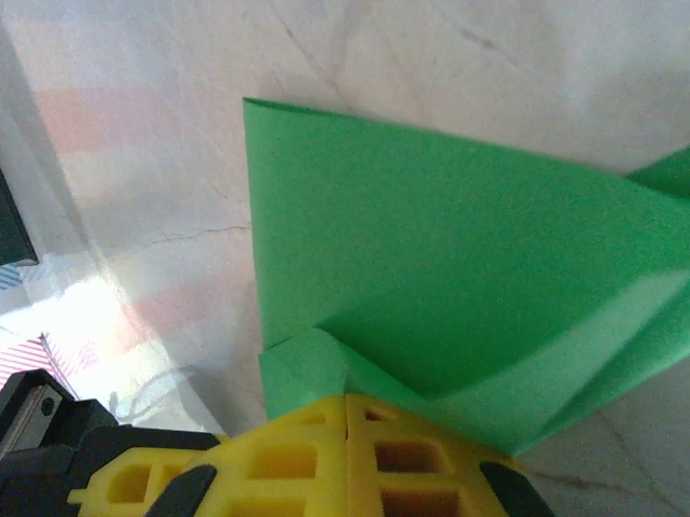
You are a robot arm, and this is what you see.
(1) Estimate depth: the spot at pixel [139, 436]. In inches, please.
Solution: roughly 5.1in
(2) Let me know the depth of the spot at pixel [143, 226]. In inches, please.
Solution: roughly 6.0in
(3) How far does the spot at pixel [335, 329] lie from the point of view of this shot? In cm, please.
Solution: roughly 8.6cm
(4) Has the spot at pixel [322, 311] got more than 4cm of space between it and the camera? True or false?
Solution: true
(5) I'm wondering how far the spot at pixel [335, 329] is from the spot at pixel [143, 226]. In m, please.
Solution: roughly 0.101m
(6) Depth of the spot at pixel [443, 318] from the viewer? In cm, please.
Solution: roughly 6.5cm
